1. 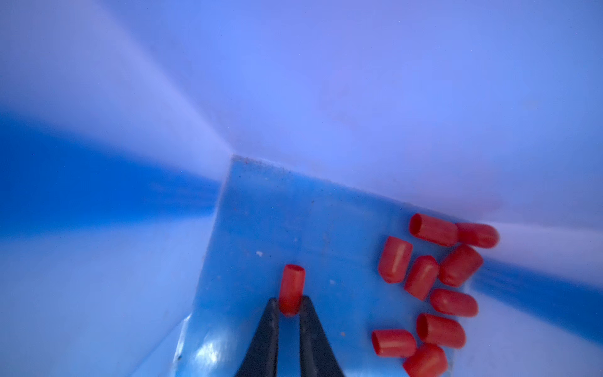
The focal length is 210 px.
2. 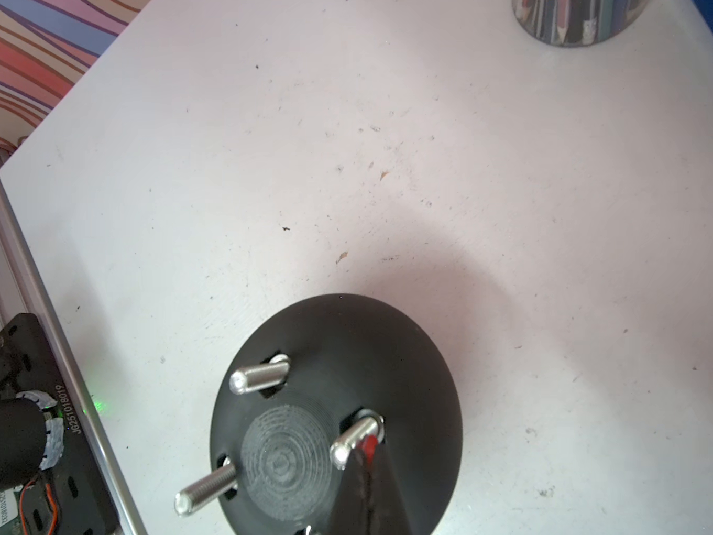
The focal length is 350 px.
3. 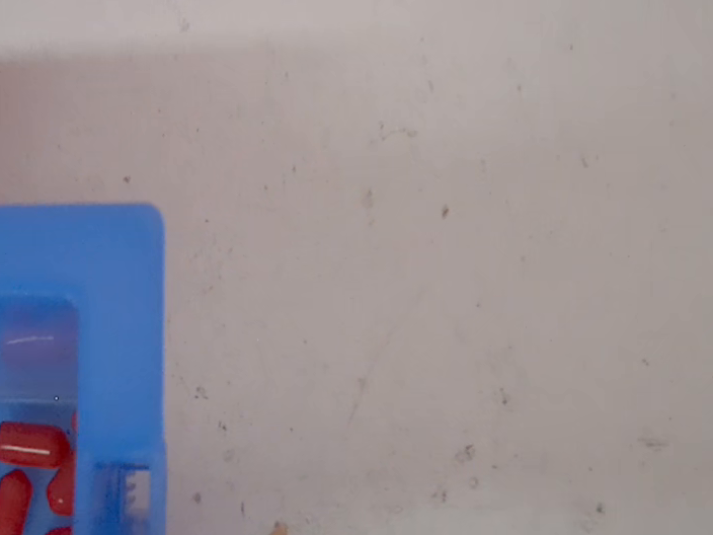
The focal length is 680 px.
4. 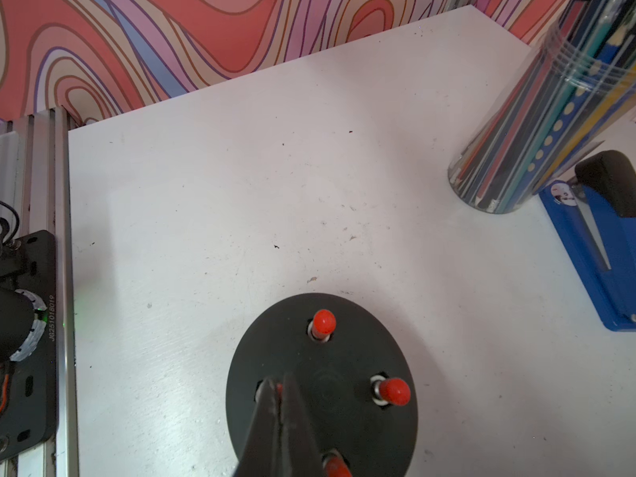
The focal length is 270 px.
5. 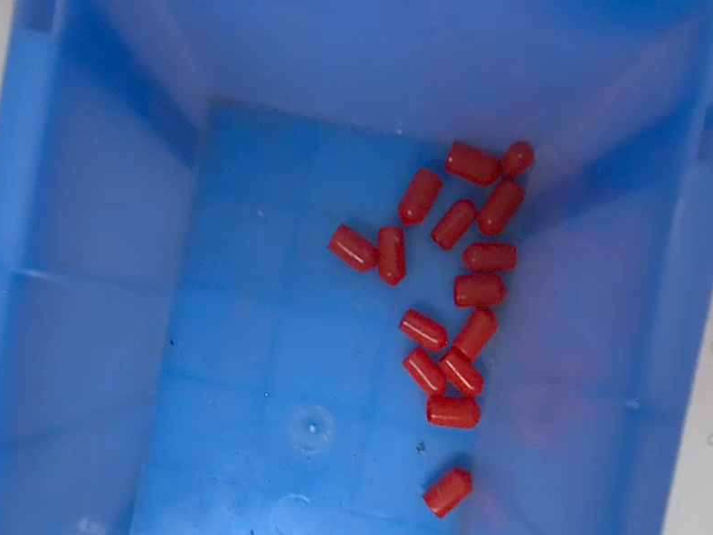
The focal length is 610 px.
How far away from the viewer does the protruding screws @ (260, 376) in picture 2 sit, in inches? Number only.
5
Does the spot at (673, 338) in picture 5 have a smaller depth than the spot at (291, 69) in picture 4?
Yep.
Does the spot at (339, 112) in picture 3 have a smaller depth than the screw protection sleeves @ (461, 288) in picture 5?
Nope.
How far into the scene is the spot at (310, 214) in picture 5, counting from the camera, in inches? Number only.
9
